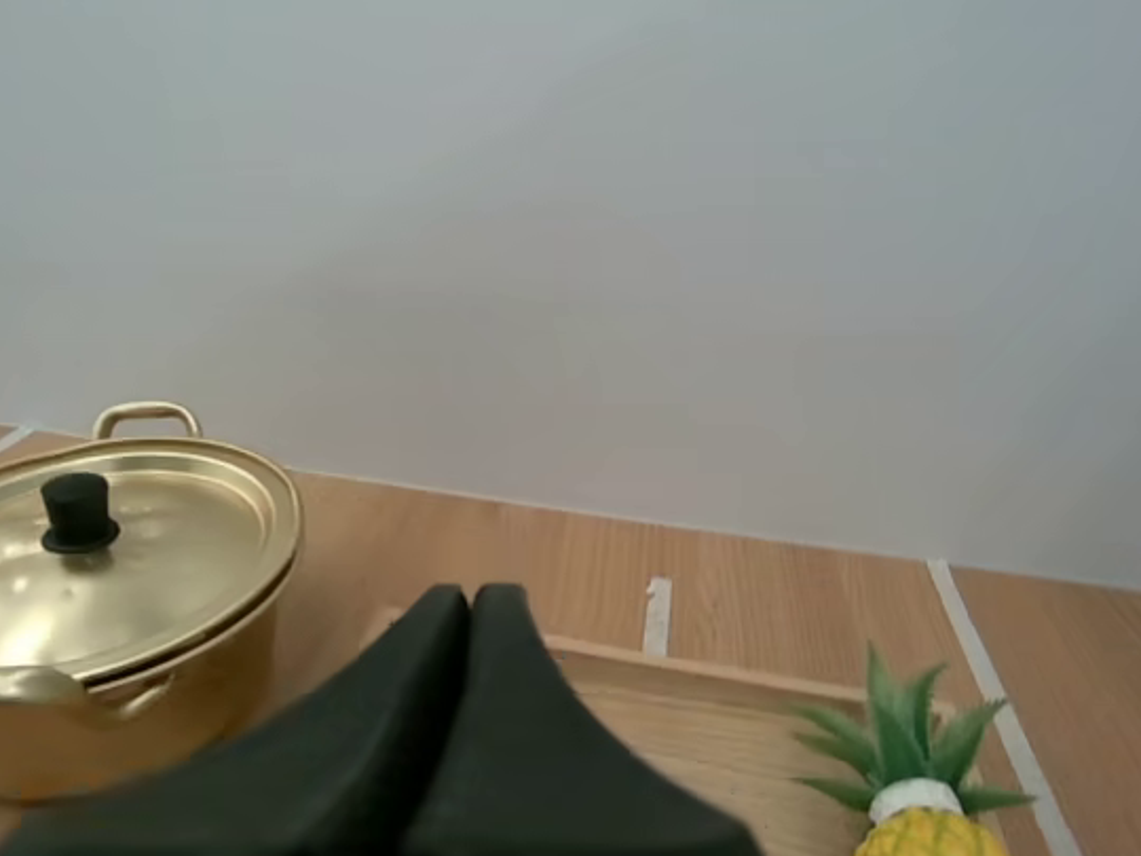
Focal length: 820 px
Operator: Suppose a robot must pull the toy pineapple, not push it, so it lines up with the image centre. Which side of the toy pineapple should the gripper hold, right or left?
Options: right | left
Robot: left
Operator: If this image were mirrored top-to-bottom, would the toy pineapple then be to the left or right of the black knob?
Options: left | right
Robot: right
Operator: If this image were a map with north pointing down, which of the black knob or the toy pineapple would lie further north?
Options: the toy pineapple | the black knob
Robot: the toy pineapple
